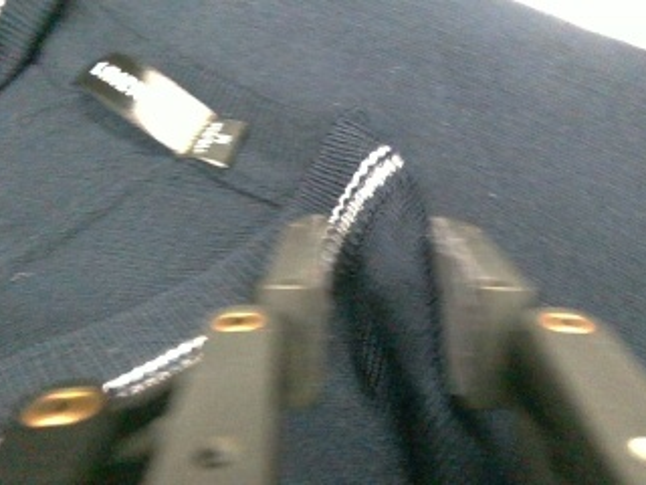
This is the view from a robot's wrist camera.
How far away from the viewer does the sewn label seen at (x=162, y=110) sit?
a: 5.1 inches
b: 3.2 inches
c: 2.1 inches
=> a
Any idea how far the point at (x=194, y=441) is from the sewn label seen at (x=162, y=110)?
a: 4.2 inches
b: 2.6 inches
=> a
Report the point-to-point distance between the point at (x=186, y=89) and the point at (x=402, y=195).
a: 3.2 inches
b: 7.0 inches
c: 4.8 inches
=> a
